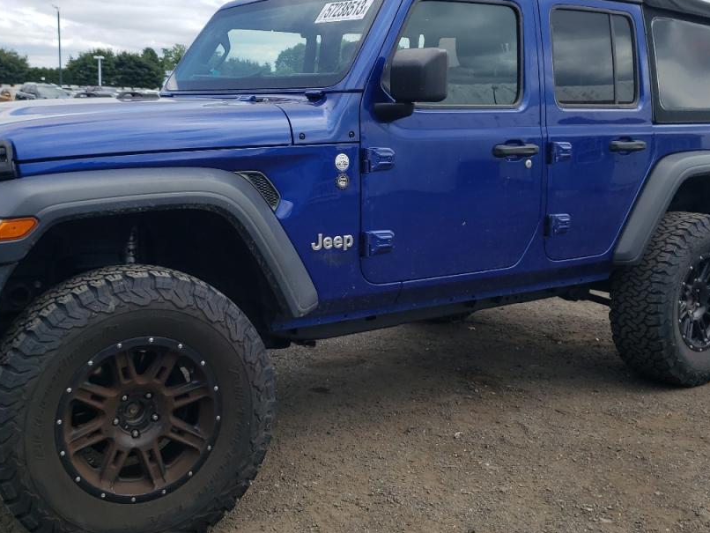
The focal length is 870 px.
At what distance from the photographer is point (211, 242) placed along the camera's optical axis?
3233mm

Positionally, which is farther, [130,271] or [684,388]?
[684,388]

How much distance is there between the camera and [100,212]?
2.64 metres

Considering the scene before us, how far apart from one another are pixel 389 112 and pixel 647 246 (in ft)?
5.94

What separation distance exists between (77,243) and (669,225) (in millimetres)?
3000

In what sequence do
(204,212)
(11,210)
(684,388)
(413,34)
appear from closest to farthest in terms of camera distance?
(11,210)
(204,212)
(413,34)
(684,388)

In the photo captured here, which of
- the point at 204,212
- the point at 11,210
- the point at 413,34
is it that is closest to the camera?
the point at 11,210

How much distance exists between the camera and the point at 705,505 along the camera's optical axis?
3321 millimetres

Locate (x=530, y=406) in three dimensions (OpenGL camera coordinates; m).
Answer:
(0.85, -0.68, -4.34)

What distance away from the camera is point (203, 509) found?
285 centimetres

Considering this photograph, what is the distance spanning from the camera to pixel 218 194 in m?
2.83

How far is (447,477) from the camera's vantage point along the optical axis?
348 centimetres

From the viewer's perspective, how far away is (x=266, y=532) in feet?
9.83

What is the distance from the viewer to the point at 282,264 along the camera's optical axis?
3051 millimetres

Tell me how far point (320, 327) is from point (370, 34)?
116 centimetres

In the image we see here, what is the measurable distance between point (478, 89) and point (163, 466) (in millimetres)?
2043

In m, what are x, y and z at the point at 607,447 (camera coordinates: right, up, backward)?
(1.07, -0.77, -3.84)

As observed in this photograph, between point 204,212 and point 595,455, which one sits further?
point 595,455

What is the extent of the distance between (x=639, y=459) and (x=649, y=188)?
4.49 feet

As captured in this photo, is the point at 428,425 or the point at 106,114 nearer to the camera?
the point at 106,114

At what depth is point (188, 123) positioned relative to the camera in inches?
114

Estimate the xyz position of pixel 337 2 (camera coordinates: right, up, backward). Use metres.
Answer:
(-0.07, 1.11, -3.63)

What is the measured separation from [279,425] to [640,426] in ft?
5.38
